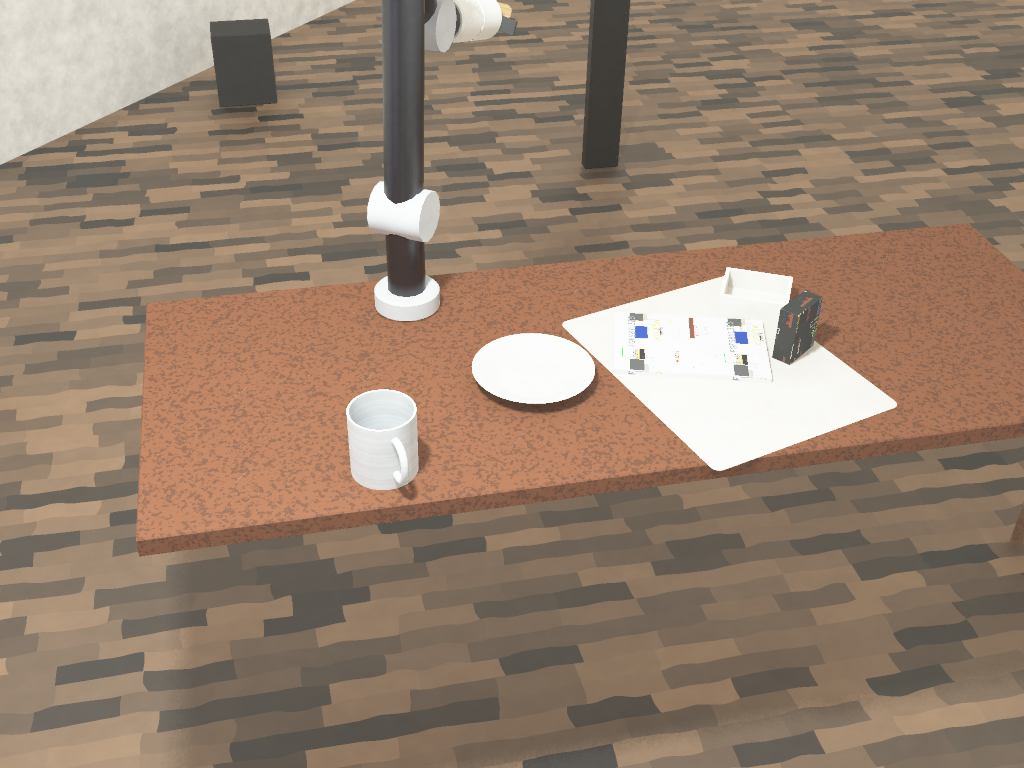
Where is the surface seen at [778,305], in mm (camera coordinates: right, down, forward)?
(420, -124, 1887)

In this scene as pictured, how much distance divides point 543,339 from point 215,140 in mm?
2756

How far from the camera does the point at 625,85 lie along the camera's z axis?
4.707m

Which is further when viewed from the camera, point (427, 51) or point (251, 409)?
point (427, 51)

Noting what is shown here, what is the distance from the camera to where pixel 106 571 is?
2.487 m

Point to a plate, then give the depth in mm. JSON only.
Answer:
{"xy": [533, 368], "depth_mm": 1785}

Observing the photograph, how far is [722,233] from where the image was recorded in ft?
12.238

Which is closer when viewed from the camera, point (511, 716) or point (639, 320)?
point (639, 320)

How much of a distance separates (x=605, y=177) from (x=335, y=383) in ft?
8.060

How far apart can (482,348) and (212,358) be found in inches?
15.98

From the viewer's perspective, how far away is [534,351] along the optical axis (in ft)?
5.948

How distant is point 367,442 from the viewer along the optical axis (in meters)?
1.517

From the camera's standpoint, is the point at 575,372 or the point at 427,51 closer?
the point at 575,372

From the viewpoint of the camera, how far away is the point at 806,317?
5.852 ft

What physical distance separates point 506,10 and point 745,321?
656 millimetres

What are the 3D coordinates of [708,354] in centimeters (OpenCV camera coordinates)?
(29.7, -4.5, 181.3)

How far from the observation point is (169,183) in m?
3.945

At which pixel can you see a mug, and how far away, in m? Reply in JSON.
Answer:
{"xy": [386, 448], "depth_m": 1.521}

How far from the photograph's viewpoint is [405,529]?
2.607 metres
